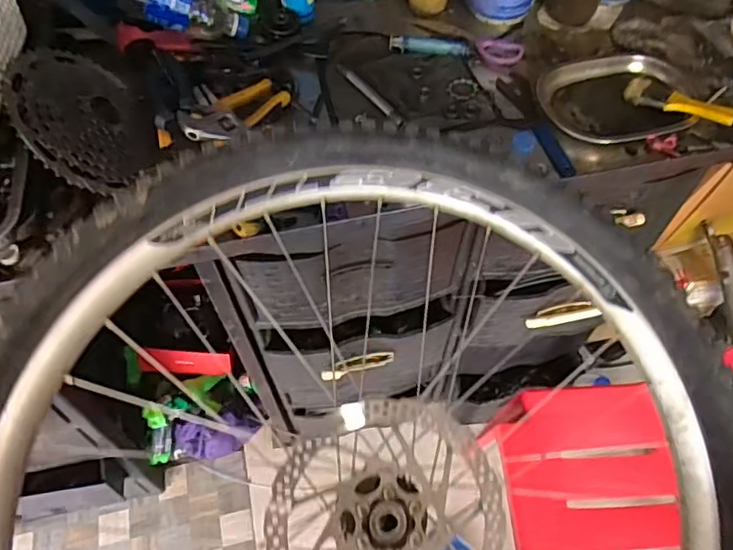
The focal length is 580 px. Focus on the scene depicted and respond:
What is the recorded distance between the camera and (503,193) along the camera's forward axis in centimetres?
53.8

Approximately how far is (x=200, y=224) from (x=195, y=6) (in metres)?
0.418

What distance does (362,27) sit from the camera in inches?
34.81

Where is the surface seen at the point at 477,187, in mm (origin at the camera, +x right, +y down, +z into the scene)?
(104, -82, 538)

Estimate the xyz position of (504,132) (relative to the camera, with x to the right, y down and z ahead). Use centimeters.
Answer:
(17.7, -18.2, 73.4)

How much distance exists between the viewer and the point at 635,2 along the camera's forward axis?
2.938 ft

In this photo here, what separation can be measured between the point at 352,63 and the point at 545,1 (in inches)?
12.63

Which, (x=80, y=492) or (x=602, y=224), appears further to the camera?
(x=80, y=492)

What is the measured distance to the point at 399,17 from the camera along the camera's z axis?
2.896 feet

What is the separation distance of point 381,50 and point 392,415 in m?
0.686

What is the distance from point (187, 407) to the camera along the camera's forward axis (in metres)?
1.245

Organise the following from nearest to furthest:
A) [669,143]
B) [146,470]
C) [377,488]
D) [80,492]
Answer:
[377,488], [669,143], [80,492], [146,470]

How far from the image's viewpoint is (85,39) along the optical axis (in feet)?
2.629

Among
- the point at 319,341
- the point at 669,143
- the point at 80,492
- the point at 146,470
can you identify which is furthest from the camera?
the point at 146,470

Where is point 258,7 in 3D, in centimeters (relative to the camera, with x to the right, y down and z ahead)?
(-14.9, -36.9, 80.8)

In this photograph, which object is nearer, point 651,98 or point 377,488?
point 377,488

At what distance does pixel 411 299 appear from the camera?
87.4 cm

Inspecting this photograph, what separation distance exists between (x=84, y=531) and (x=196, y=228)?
1106 mm

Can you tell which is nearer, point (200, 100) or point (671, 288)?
point (671, 288)

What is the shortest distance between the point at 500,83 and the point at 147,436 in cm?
98.2

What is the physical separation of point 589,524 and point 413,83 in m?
0.721

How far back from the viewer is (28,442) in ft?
1.511

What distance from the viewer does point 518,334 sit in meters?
0.994
